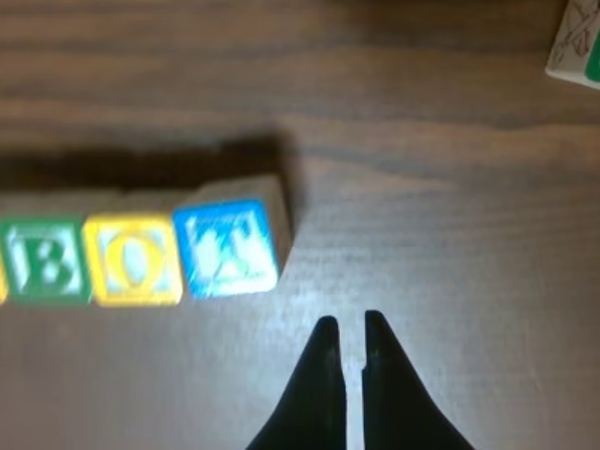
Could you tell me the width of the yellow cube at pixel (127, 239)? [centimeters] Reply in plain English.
Side to side, the width of the yellow cube at pixel (127, 239) is about 3.0 cm.
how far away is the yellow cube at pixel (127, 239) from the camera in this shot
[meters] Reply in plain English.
The z-distance from the camera to the yellow cube at pixel (127, 239) is 0.155 m.
